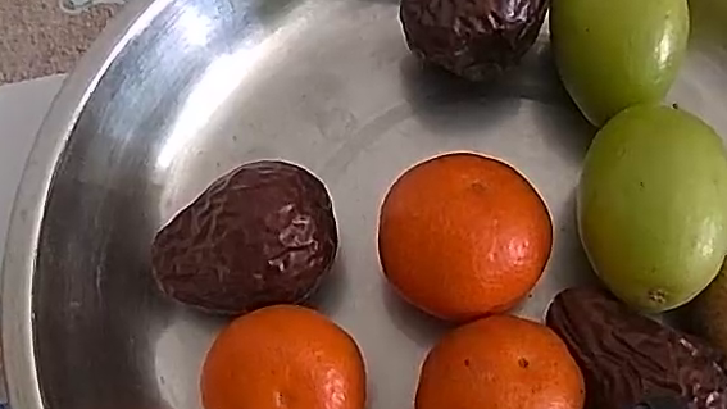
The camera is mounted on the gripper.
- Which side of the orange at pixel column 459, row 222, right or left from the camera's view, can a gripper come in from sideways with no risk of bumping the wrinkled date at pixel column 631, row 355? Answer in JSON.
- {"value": "left"}
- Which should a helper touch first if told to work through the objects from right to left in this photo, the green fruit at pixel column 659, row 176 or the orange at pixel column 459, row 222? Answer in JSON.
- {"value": "the green fruit"}
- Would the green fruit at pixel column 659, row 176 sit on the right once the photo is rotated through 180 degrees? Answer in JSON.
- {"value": "no"}
